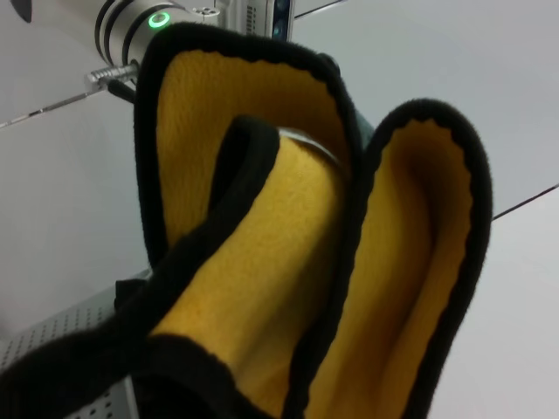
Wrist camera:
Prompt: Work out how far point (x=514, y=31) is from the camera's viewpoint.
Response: 76.3 centimeters

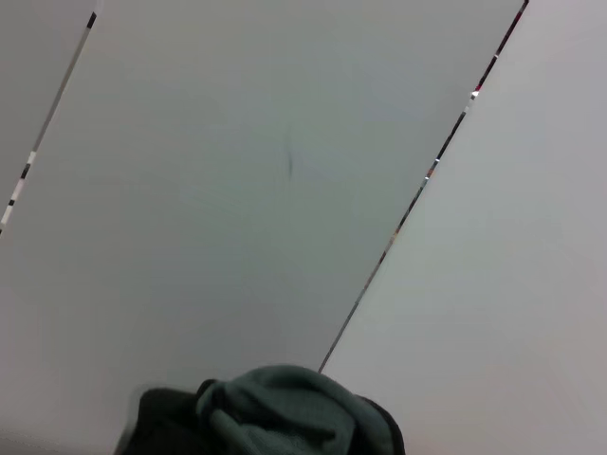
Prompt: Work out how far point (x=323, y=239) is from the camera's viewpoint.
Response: 66.5 centimeters

